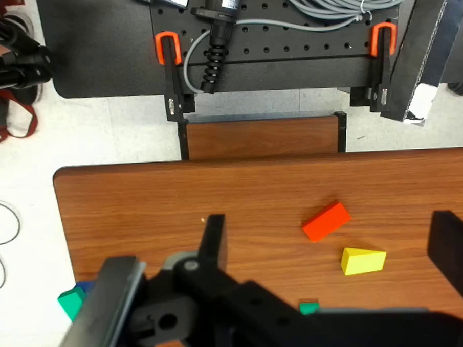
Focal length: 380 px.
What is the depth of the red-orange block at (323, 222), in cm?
51.2
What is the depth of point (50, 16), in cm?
45.3
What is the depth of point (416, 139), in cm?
129.2
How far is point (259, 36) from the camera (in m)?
0.47
